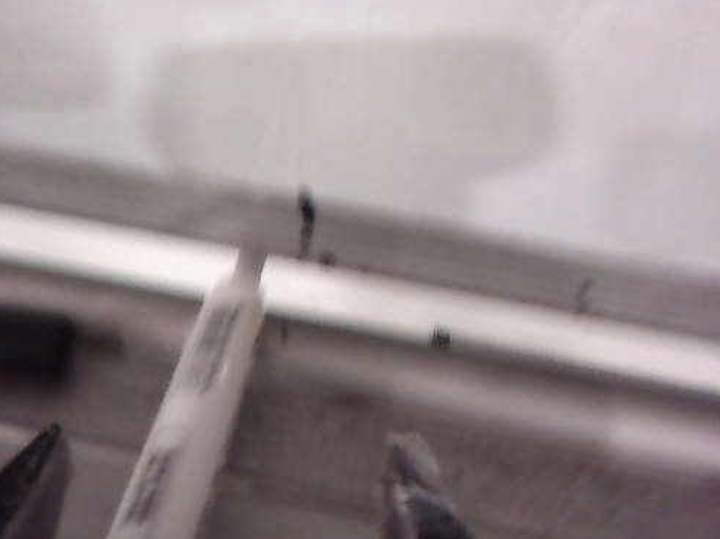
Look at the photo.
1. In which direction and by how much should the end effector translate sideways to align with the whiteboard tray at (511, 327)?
0.060 m to the right
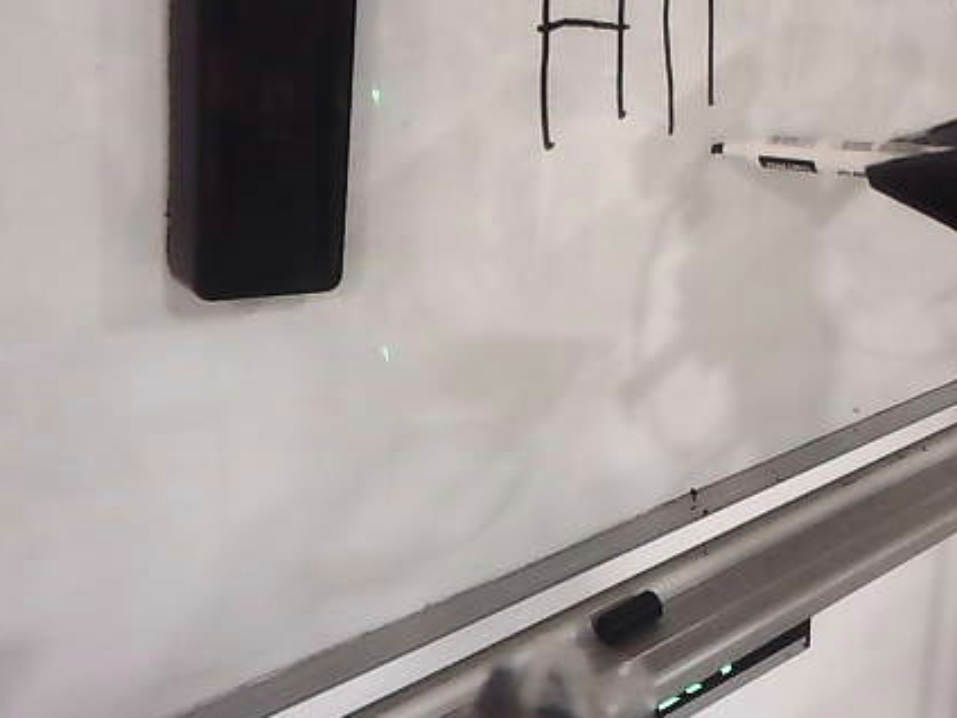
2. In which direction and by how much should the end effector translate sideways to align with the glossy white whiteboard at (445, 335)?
0.063 m to the left
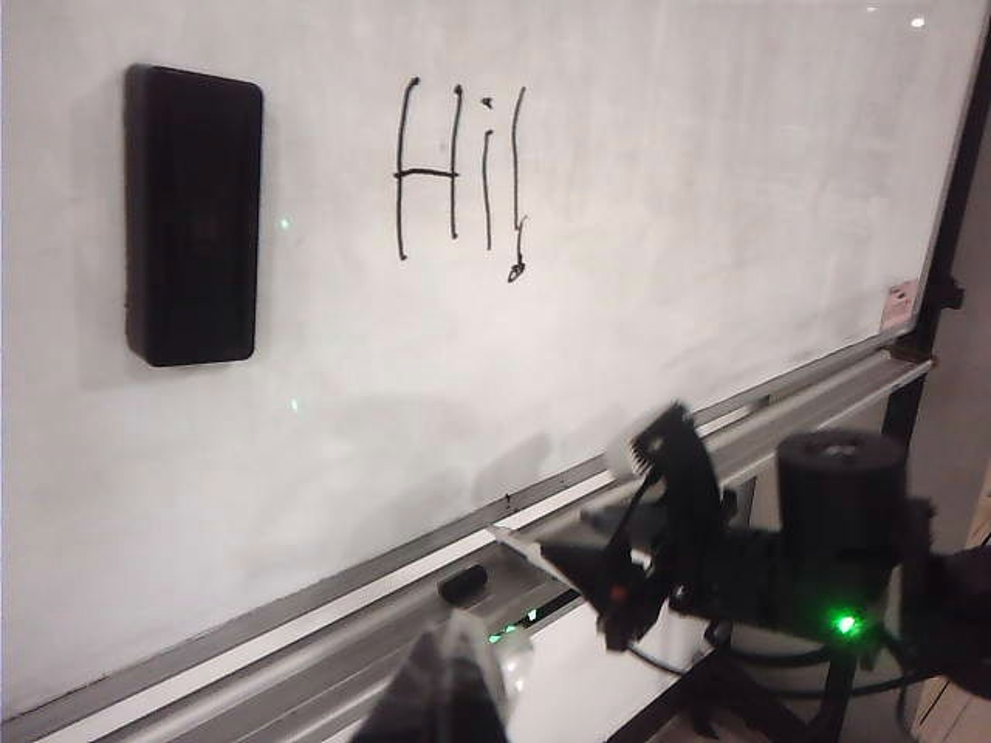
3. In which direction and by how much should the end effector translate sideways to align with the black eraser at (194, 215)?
0.128 m to the left
